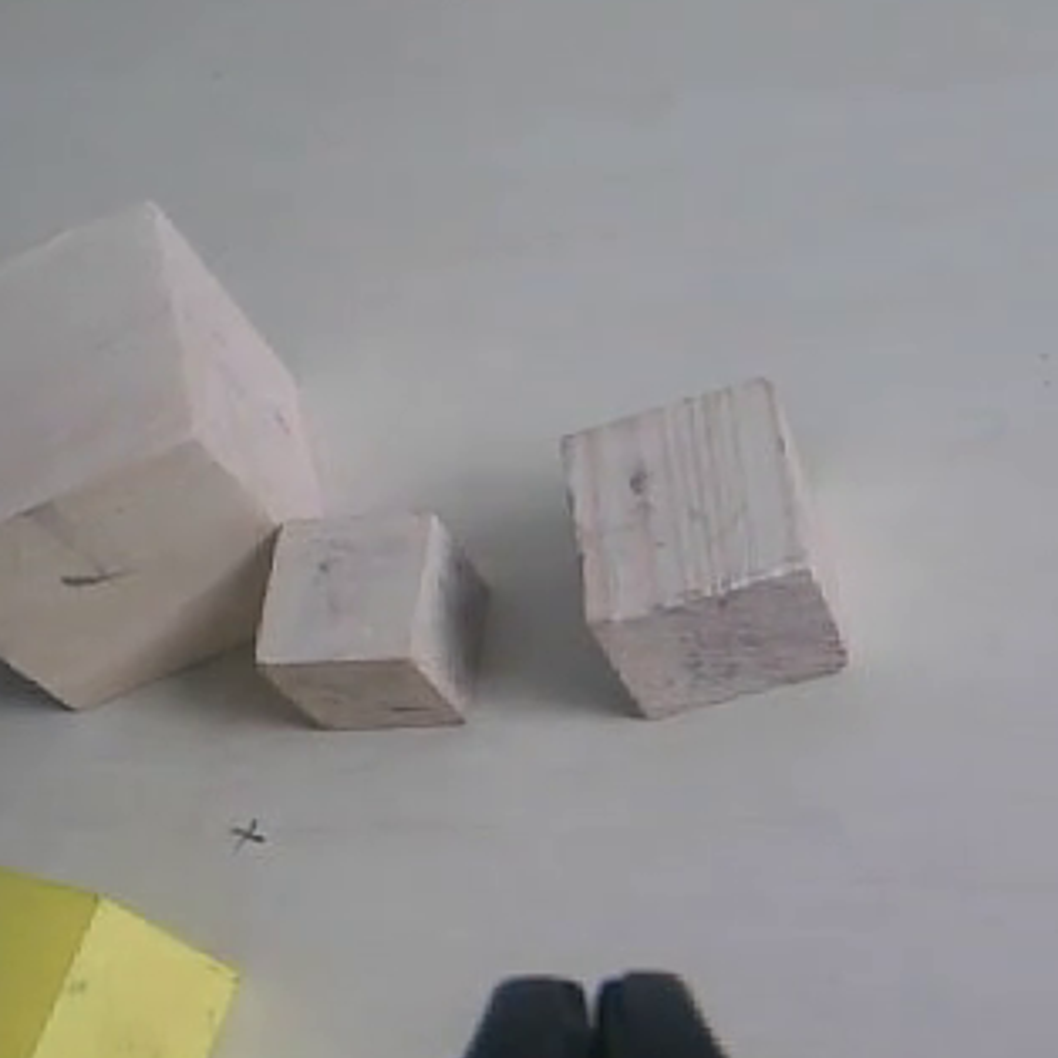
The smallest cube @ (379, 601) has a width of 5.4 centimetres.
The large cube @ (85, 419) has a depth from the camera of 37.9 centimetres.
